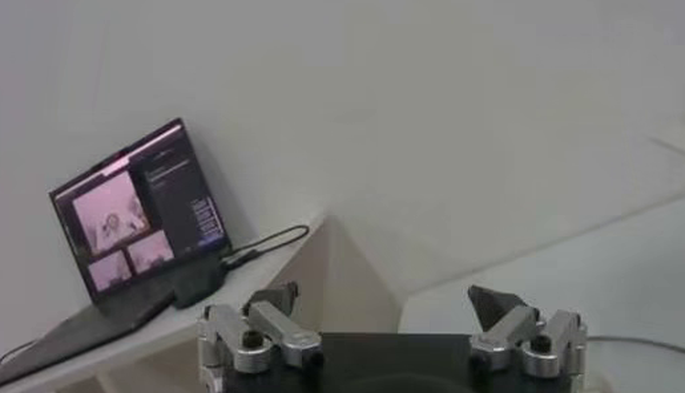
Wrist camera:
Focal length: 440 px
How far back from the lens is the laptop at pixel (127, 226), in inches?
35.3 in.
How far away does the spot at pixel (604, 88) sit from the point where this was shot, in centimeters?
60.4 cm.
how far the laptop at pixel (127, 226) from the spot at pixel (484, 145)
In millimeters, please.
703 mm.
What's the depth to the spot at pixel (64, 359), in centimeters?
61.7 cm.
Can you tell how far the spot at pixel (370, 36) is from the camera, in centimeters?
68.8 cm.
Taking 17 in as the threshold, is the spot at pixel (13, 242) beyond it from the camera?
Yes.
